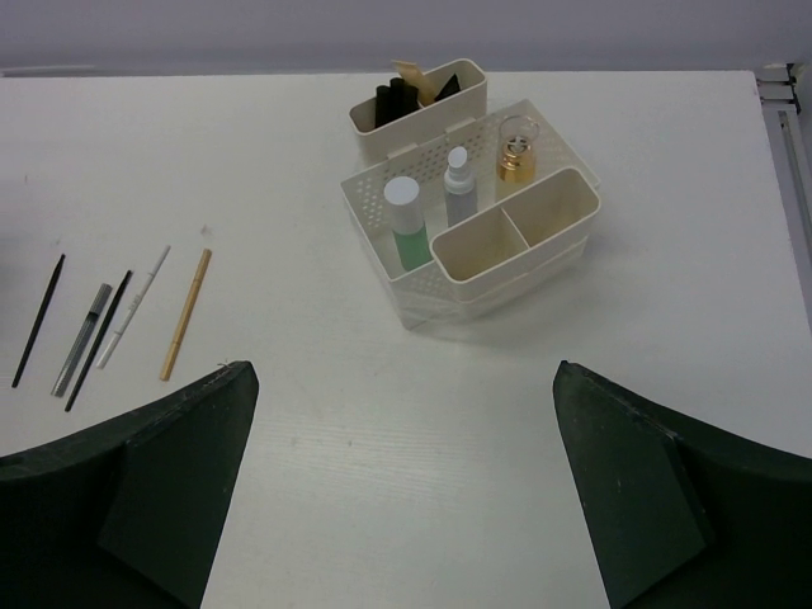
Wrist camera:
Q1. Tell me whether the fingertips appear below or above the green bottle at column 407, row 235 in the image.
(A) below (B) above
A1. A

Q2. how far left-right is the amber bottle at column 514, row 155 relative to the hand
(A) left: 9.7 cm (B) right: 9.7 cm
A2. B

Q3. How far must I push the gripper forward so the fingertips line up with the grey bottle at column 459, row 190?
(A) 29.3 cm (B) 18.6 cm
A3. A

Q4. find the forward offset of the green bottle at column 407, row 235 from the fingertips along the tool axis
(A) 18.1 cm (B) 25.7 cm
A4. B

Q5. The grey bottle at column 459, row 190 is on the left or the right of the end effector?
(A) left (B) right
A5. B

